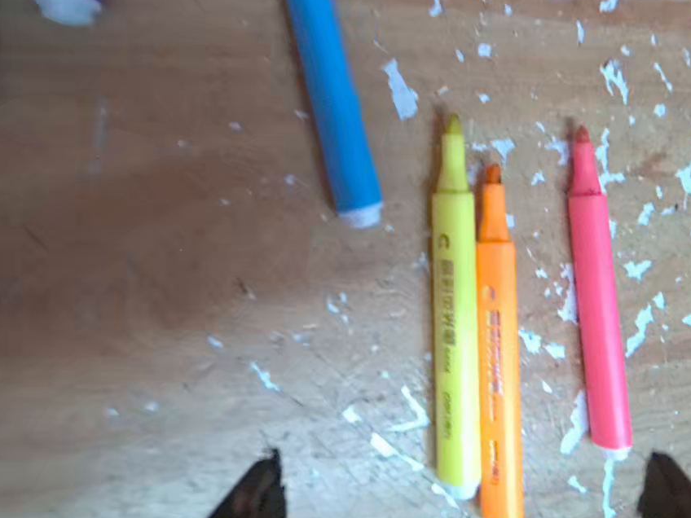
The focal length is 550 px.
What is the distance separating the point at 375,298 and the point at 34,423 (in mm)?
100

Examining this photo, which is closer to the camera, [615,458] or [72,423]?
[72,423]

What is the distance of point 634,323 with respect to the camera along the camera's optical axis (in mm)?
223

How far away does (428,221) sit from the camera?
0.647 ft

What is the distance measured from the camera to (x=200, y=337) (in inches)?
7.30

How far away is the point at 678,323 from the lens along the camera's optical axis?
0.228 m

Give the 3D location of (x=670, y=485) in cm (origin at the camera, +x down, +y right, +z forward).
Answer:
(3.4, 5.2, 8.5)

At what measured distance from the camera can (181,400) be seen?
0.186 metres

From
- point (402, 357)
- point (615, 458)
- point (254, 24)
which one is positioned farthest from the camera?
point (615, 458)

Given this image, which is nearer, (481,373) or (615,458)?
(481,373)

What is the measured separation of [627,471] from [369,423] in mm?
118

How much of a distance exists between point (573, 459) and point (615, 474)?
2.3 cm

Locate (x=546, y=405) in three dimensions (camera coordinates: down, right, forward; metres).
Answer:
(0.054, 0.081, 0.216)

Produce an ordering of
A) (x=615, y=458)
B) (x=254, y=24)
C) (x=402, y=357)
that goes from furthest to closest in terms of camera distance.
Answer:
(x=615, y=458) > (x=402, y=357) > (x=254, y=24)

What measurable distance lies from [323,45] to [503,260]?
0.092m

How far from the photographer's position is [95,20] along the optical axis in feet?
0.556

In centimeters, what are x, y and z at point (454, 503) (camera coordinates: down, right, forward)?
(8.3, 4.2, 21.1)

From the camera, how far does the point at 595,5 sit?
0.668 feet

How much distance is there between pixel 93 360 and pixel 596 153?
0.189 metres

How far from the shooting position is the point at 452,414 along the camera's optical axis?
194mm

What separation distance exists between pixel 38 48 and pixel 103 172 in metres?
0.036

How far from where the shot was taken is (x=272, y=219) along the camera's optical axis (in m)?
0.186

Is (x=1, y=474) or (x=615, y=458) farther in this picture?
(x=615, y=458)
